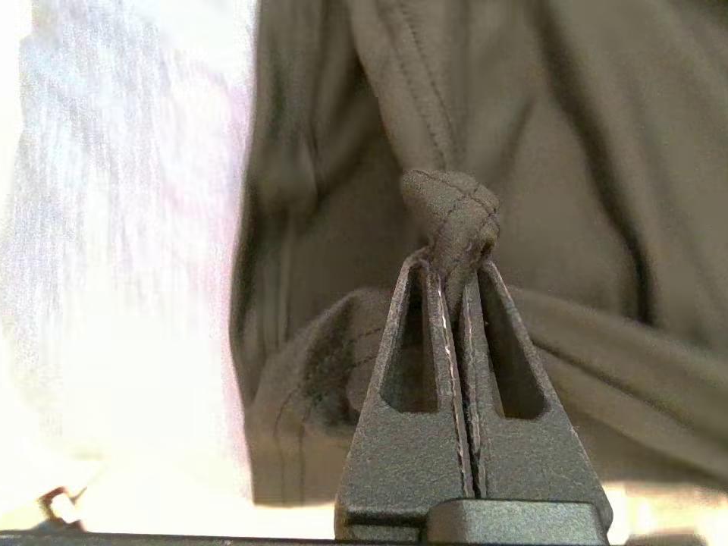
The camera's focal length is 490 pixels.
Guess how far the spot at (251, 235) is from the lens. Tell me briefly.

17.9 centimeters or so.

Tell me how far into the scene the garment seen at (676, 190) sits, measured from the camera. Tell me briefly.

Around 17.1 centimeters.

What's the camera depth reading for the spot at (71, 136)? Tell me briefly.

Depth: 19.7 centimeters.

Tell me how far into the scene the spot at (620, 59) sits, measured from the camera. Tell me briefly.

Maybe 16.6 centimeters.

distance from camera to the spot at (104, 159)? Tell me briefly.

Estimated at 19.2 centimeters.

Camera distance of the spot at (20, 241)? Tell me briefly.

The camera is 20.5 centimeters from the spot at (20, 241).

